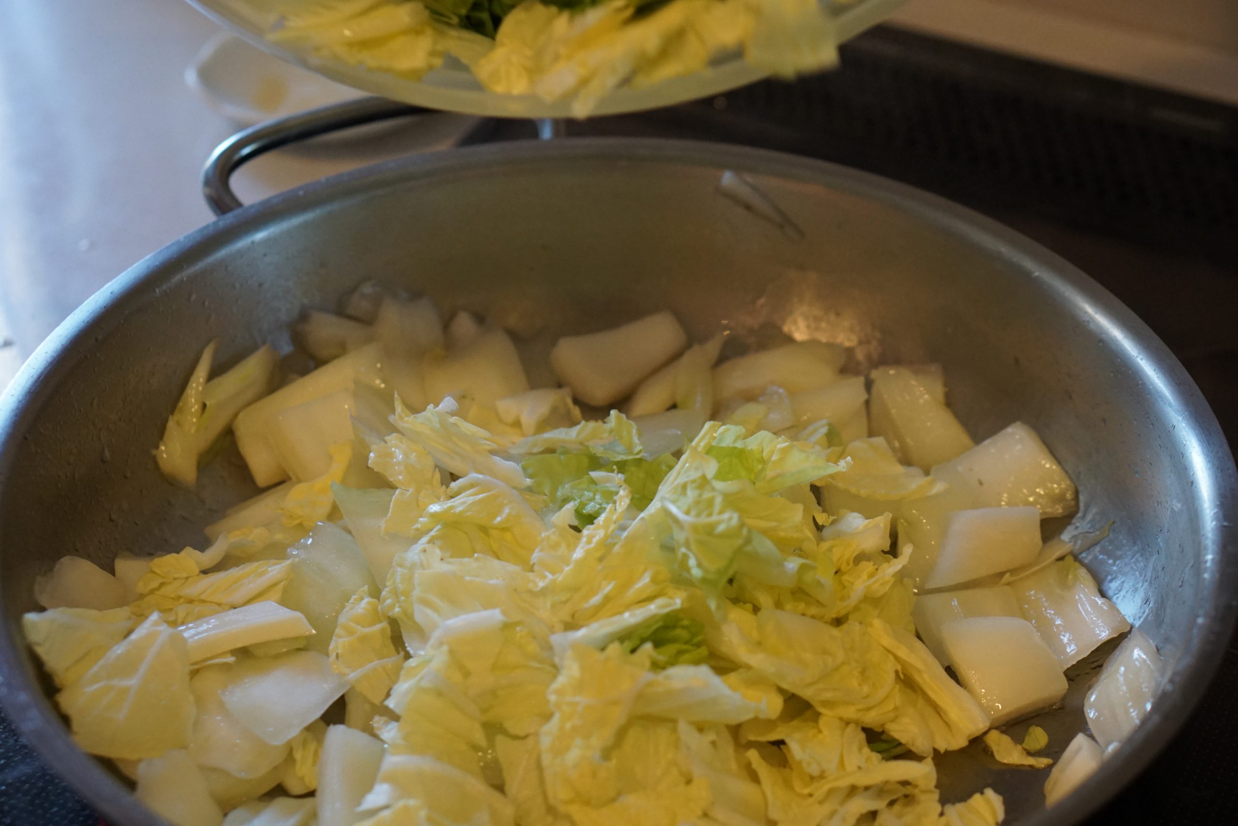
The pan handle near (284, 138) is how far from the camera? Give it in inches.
18.6 in.

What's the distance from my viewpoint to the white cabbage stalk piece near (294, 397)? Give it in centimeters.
47.0 cm.

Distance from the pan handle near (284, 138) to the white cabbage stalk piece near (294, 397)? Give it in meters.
0.083 m.

